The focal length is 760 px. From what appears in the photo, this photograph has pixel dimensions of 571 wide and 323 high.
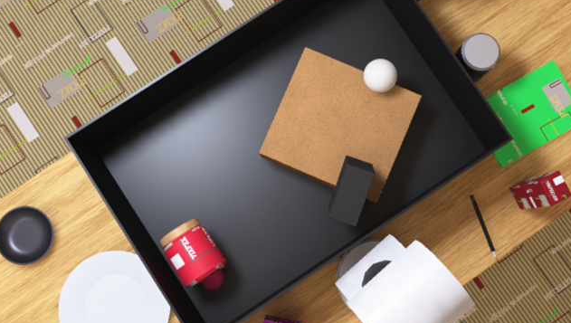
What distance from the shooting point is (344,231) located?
1367mm

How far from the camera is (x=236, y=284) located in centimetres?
136.4

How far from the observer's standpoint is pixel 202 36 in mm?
2196

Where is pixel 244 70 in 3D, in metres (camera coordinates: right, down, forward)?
(-0.075, -0.168, 1.401)

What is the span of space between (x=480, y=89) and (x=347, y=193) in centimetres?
36.2

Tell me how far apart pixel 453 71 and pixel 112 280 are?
70.1cm

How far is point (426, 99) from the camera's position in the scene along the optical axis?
1.39 meters

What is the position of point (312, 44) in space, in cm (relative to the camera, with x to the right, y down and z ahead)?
(5.0, -21.6, 140.2)

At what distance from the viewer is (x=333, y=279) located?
1362 millimetres

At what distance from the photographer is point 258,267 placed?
1.37 meters

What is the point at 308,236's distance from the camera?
1368 millimetres

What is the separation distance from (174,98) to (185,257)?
305 mm

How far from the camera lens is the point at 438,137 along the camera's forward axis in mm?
1377

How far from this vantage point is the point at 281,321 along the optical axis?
130.0 centimetres

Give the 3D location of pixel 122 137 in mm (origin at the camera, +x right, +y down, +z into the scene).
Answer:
(-296, -43, 1397)
